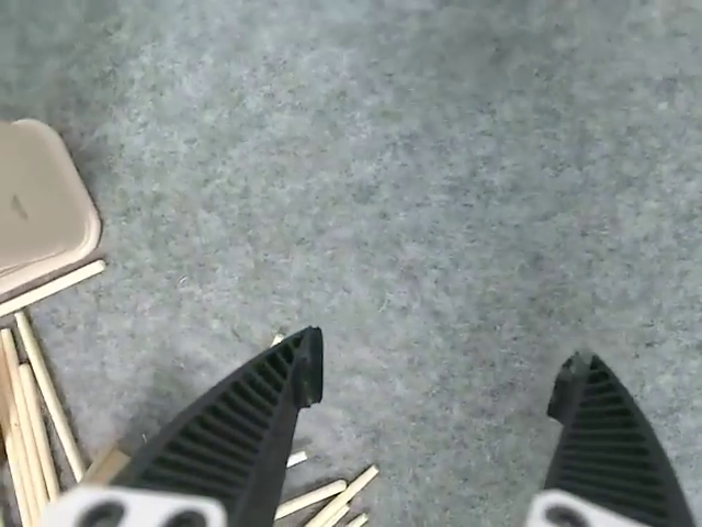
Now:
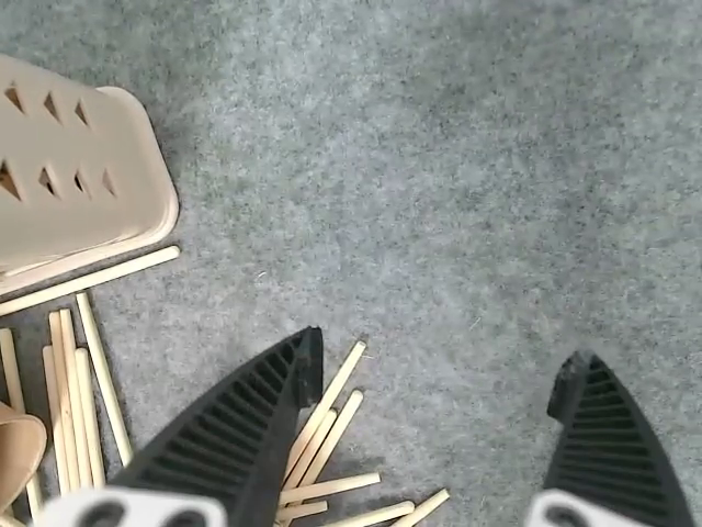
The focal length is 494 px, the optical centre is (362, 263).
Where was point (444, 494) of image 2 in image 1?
[373, 470]
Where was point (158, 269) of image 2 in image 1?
[88, 283]
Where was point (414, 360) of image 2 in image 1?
[332, 346]
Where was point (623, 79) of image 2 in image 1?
[489, 71]
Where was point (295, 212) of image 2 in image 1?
[208, 219]
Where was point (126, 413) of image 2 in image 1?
[72, 421]
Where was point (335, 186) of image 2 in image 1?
[241, 191]
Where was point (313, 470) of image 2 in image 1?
hidden
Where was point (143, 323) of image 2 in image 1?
[79, 335]
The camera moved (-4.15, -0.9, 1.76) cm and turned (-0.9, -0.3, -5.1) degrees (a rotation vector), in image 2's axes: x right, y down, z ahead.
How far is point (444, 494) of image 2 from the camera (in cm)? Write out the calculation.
Match in image 1: (373, 470)
Lens distortion: small
With the camera's turn undone = (373, 470) rotated by (0.9, 0.3, 5.1) degrees = (358, 461)
Shift in x = 358 - 444 = -86 px
Pixels from centre = 358 - 362 = -4 px
Depth = (focal length × move right - pixels from centre × move ahead) / shift = (494 × (-4.15) - (-4) × 1.76) / (-86) = (-2050.1 - (-7.04)) / (-86) = -2043.06 / (-86) = 23.8 cm
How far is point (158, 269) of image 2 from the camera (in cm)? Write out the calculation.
Match in image 1: (88, 283)
Lens distortion: small
With the camera's turn undone = (88, 283) rotated by (0.9, 0.3, 5.1) degrees = (91, 251)
Shift in x = 91 - 158 = -67 px
Pixels from centre = 91 - 362 = -271 px
Depth = (focal length × move right - pixels from centre × move ahead) / shift = (494 × (-4.15) - (-271) × 1.76) / (-67) = (-2050.1 - (-476.96)) / (-67) = -1573.14 / (-67) = 23.5 cm
